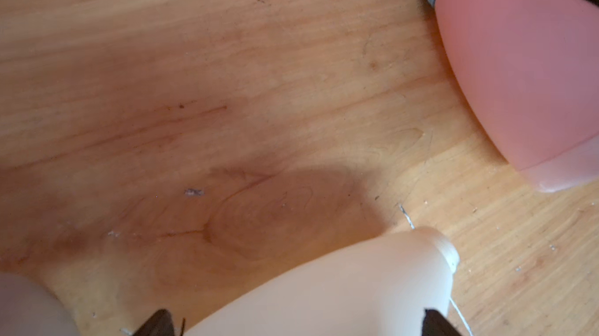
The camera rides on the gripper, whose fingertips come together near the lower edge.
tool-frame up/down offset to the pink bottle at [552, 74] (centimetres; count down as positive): -5
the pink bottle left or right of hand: right
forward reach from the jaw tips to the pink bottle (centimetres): 9
